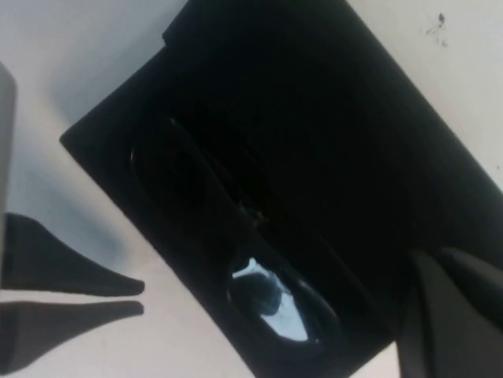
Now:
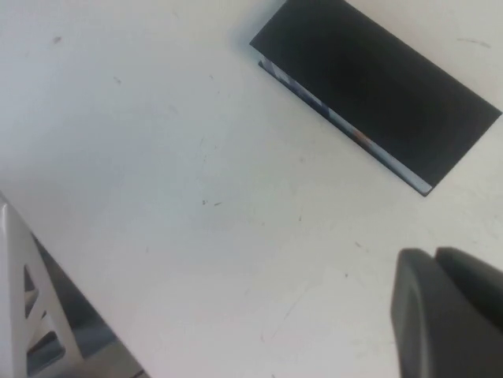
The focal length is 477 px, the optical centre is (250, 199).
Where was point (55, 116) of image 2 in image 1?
out of view
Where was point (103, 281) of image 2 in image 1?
out of view
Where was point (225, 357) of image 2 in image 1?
out of view
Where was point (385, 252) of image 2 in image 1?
out of view
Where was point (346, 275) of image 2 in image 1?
out of view
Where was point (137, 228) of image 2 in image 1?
out of view
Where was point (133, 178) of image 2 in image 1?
out of view
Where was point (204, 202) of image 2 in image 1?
out of view
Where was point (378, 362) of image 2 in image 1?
out of view
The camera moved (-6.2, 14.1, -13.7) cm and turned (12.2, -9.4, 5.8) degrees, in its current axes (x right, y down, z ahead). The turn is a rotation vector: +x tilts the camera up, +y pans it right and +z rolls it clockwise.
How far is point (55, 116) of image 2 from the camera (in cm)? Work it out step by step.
Same point in image 1: out of view, so can't triangulate
Depth ≈ 42.5 cm
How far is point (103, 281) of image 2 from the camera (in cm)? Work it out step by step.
Same point in image 1: out of view, so can't triangulate
Depth ≈ 38.5 cm
